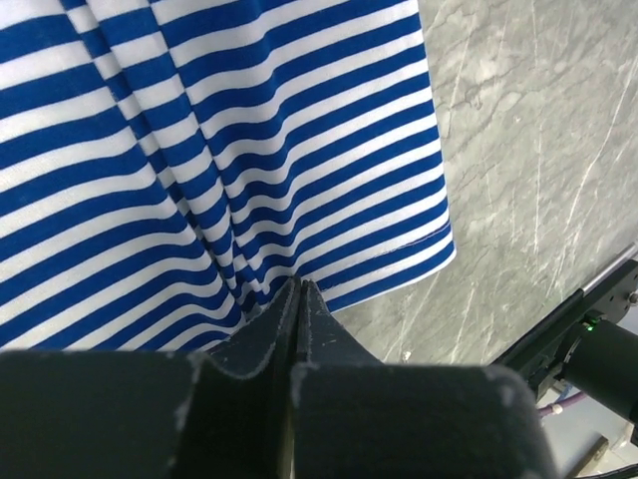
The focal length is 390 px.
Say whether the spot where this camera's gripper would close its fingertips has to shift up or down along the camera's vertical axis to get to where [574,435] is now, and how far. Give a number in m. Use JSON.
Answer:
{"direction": "down", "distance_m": 0.237}

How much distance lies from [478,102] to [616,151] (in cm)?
16.1

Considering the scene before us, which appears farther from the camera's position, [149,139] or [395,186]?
[395,186]

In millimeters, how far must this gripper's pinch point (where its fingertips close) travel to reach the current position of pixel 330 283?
11

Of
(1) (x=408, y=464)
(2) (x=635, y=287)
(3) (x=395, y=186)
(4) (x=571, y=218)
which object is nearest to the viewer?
(1) (x=408, y=464)

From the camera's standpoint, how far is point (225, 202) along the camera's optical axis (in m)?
0.117

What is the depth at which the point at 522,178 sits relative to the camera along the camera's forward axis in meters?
0.214

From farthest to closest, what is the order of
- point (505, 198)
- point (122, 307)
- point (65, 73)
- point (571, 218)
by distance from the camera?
point (571, 218), point (505, 198), point (122, 307), point (65, 73)

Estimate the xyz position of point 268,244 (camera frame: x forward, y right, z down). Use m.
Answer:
(0.135, -0.017, 0.001)

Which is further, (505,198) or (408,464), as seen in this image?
(505,198)

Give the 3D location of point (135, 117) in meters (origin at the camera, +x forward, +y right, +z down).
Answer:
(0.096, -0.045, -0.031)

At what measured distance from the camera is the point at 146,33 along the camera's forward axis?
0.089 meters

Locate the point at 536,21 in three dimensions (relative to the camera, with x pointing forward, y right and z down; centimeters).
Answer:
(17.3, 9.8, -9.9)

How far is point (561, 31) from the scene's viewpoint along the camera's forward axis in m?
0.185

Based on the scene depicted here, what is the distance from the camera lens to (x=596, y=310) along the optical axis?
1.083 ft

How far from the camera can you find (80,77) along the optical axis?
89mm

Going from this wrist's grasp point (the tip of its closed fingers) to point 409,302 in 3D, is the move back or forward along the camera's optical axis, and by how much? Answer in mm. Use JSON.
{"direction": "forward", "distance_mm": 52}

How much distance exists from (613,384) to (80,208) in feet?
1.193

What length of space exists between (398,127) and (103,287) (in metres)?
0.109

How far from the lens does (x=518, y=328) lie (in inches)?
11.32

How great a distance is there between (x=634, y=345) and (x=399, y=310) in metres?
0.229

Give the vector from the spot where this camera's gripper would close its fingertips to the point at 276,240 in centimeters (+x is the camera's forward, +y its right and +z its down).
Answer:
(-1.6, -0.8, -1.8)

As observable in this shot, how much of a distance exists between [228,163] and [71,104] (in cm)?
4.1

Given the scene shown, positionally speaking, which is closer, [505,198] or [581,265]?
[505,198]

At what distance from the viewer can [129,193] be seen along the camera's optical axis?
10.3 centimetres

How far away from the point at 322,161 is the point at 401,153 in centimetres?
3.1

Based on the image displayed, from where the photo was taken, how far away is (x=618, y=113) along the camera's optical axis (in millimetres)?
245
